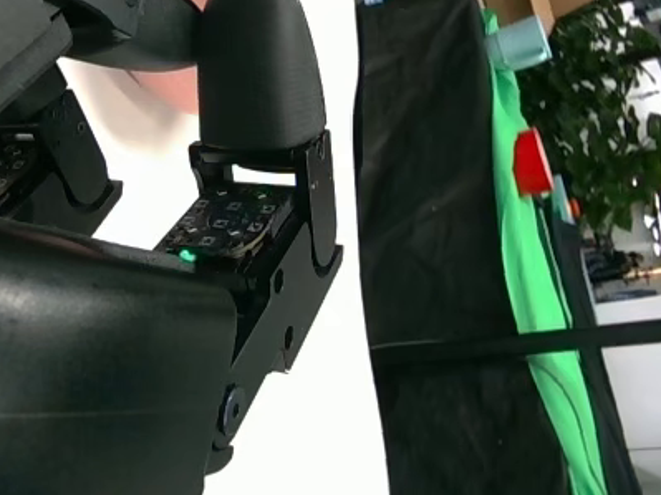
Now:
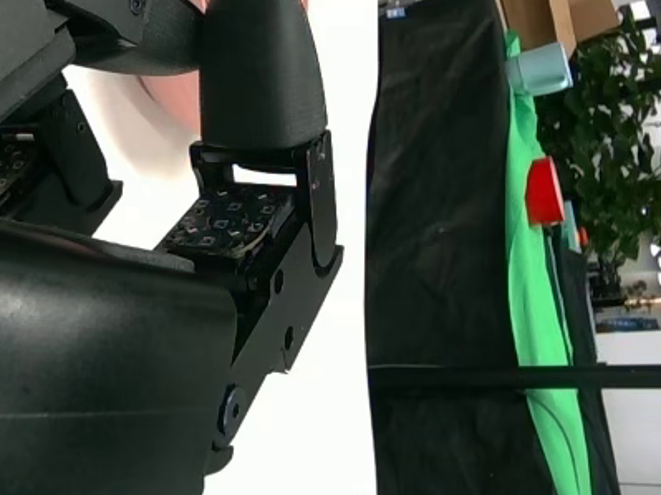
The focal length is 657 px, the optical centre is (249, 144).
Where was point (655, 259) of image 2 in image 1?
[649, 230]
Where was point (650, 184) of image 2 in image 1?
[638, 155]
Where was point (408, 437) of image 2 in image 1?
[415, 413]
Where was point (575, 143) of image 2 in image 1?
[562, 120]
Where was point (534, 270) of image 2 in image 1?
[527, 241]
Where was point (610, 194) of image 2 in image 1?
[600, 167]
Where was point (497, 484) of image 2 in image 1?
[506, 451]
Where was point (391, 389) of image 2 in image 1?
[395, 367]
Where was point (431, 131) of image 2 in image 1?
[416, 112]
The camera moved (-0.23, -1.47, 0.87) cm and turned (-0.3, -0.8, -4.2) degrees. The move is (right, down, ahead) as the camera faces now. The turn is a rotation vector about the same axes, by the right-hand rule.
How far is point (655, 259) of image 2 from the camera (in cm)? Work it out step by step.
In image 1: (649, 230)
Lens distortion: small
With the camera's turn undone = (649, 230) rotated by (0.3, 0.8, 4.2) degrees = (654, 257)
Shift in y = 257 − 259 = -2 px, too small to triangulate
Depth ≈ 370.8 cm
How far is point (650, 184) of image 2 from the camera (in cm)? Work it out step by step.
In image 1: (638, 155)
Lens distortion: small
With the camera's turn undone = (638, 155) rotated by (0.3, 0.8, 4.2) degrees = (649, 181)
Shift in y = 181 − 184 = -3 px, too small to triangulate
Depth ≈ 317.2 cm
